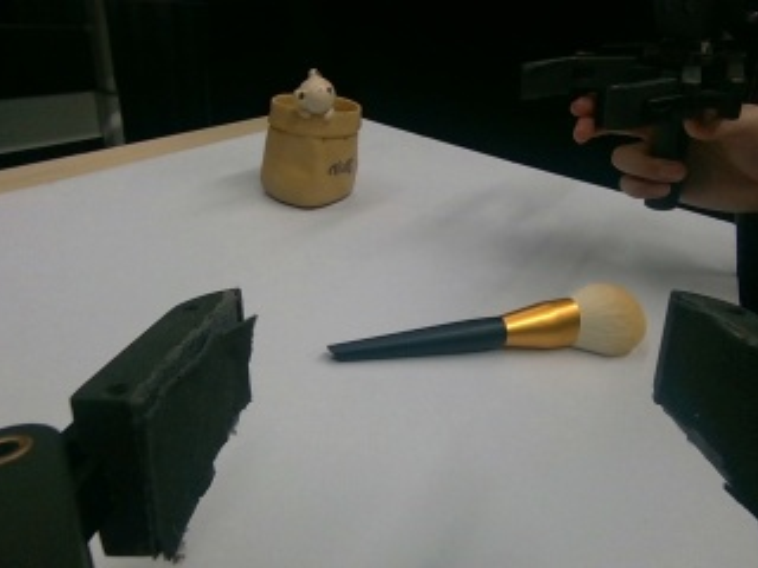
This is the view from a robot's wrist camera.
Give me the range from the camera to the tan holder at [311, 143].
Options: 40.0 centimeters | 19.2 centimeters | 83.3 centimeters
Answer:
40.0 centimeters
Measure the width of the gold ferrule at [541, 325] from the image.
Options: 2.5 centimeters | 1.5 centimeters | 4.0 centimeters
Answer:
2.5 centimeters
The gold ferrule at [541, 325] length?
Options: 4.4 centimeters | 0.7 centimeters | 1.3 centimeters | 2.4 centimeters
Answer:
4.4 centimeters
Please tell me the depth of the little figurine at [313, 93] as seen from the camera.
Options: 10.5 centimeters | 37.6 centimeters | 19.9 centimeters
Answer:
37.6 centimeters
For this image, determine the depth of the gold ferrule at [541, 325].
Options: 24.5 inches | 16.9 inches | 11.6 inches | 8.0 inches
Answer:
11.6 inches
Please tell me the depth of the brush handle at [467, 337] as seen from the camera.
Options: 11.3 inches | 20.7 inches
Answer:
11.3 inches
